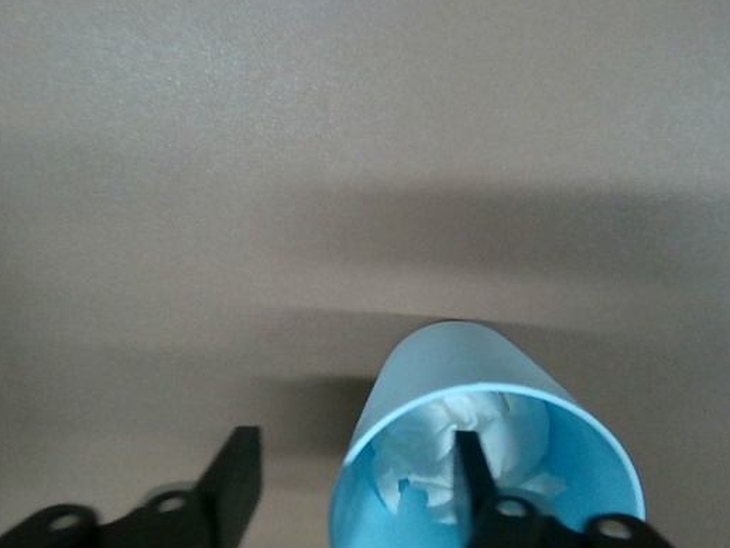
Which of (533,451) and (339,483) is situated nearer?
(339,483)

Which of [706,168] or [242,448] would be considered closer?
[242,448]

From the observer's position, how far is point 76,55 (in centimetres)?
19.2

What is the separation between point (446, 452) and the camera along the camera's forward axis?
0.609ft

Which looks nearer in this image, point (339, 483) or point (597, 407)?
point (339, 483)

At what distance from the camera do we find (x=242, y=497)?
14.4 cm

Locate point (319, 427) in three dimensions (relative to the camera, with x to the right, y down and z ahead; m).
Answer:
(-0.018, 0.060, 0.217)

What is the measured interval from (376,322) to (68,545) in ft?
0.404

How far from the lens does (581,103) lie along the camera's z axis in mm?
186

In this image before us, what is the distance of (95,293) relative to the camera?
21.0 cm

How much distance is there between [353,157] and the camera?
0.194 meters

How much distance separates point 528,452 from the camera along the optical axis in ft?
0.599

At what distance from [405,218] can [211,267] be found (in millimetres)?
74

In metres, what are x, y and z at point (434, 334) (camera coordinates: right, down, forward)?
(0.025, 0.021, 0.193)

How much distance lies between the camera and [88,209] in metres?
0.203

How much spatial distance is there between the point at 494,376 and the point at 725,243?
0.395 ft

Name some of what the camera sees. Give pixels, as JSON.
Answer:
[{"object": "cup", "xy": [477, 390]}]

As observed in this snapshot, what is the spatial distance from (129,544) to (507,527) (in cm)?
7.5
